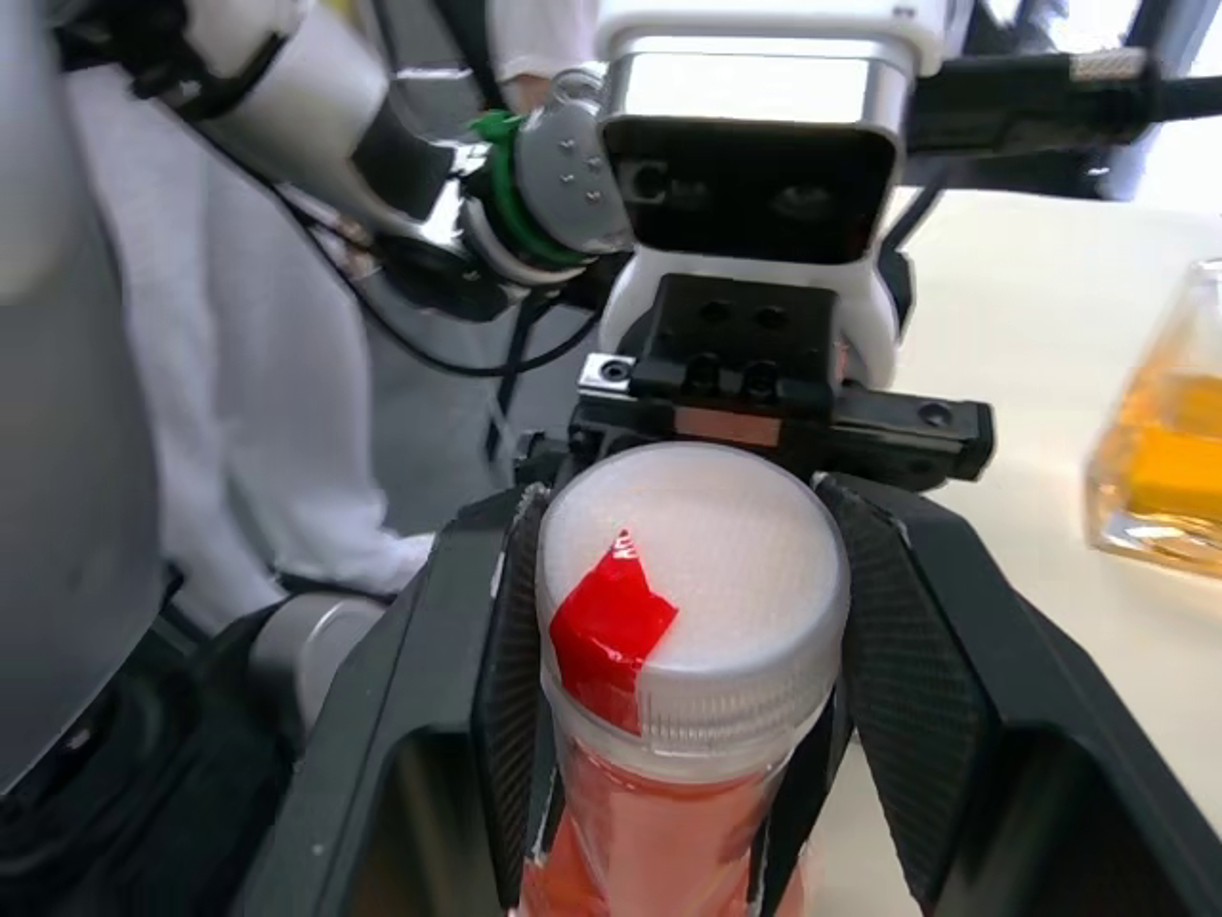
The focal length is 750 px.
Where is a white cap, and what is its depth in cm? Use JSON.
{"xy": [736, 543], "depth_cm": 8.6}
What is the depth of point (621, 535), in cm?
8.7
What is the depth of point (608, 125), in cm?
10.0
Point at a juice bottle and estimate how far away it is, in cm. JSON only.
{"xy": [694, 568], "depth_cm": 8.3}
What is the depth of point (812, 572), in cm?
8.3
